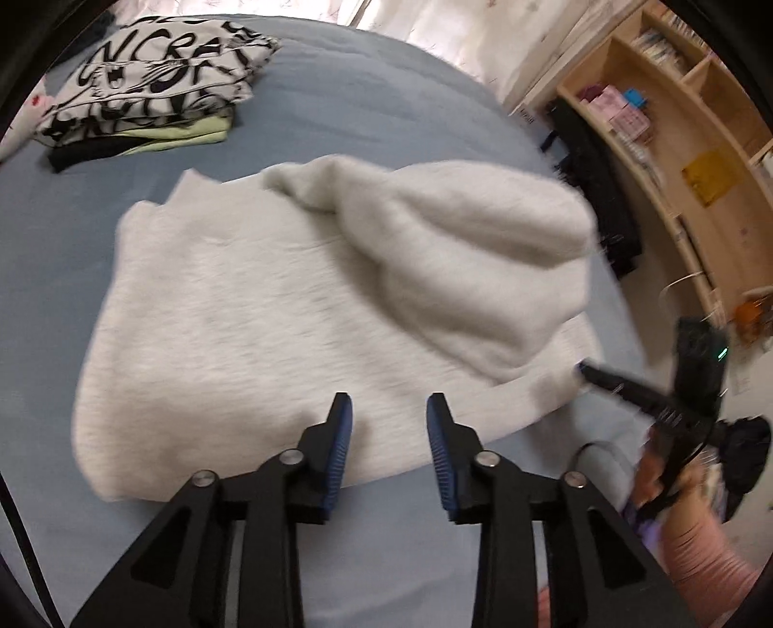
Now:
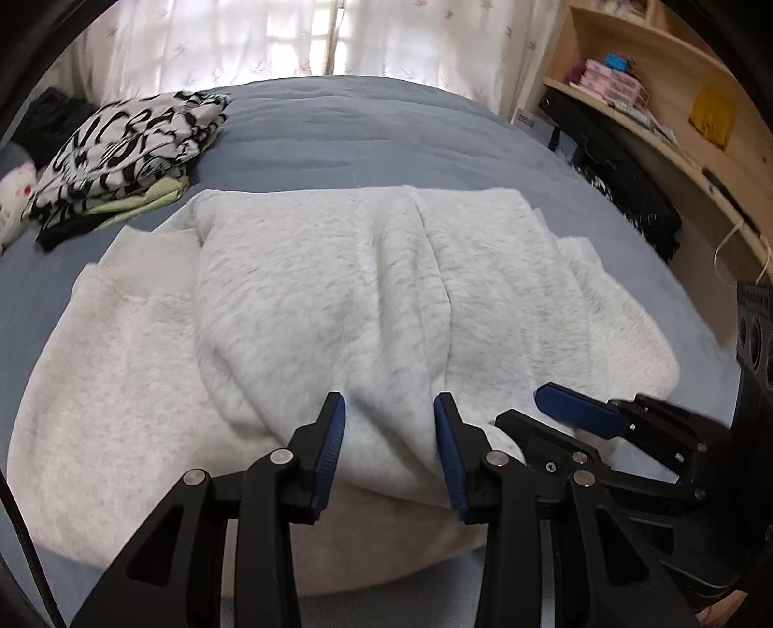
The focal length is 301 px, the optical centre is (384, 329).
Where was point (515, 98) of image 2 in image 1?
[524, 94]
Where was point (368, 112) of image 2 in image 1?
[395, 84]
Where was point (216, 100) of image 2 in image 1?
[268, 44]
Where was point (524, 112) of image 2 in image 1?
[527, 108]
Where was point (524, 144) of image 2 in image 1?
[522, 145]
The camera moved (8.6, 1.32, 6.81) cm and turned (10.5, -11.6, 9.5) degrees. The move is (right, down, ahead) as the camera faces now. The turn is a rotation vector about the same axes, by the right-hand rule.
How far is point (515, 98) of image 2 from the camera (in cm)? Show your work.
Same point in image 1: (524, 94)
Lens distortion: too large to triangulate
Depth by eye ≈ 94.1 cm
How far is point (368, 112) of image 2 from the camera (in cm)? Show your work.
Same point in image 1: (395, 84)
Lens distortion: too large to triangulate
Depth by eye ≈ 51.4 cm
